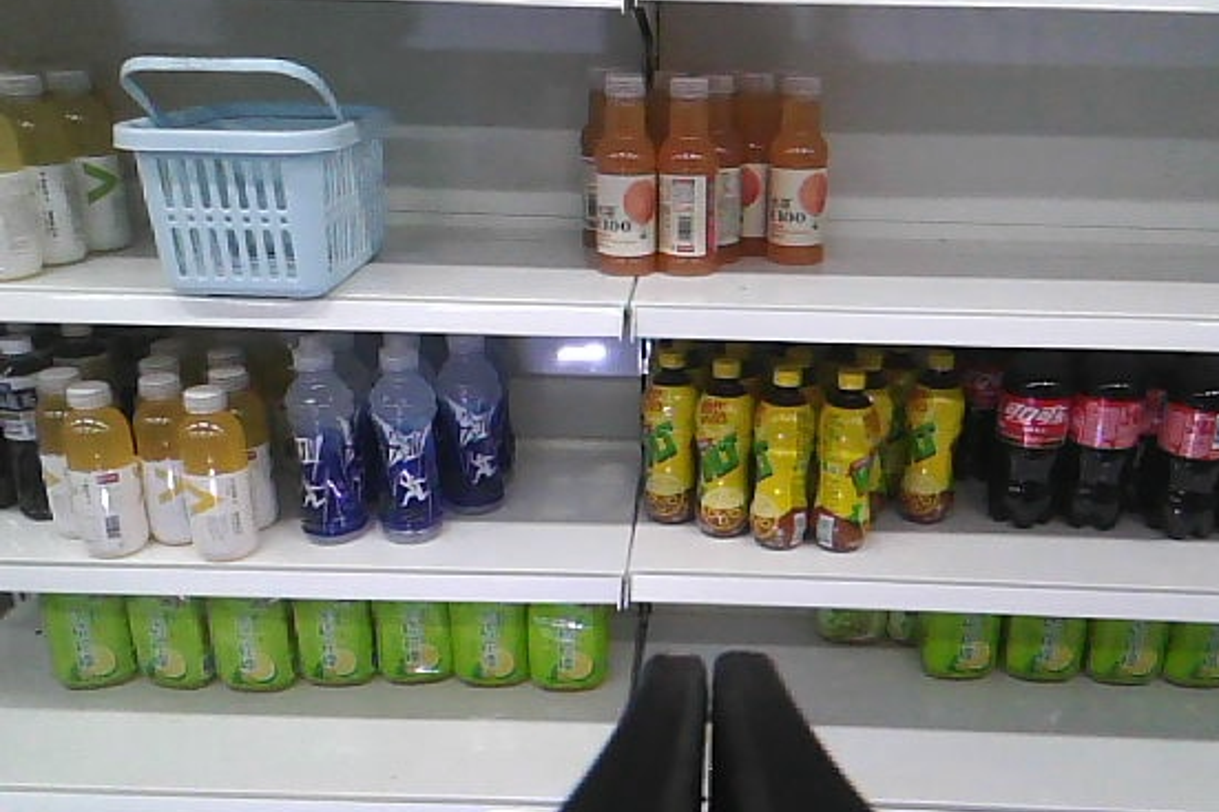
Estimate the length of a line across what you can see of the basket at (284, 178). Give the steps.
Actual span: about 25.2 cm
Endpoints: (138, 178), (383, 178)
Span in pixels = 383 - 138 = 245 px
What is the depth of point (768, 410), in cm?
118.0
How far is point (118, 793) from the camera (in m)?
1.225
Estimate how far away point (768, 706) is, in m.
0.103
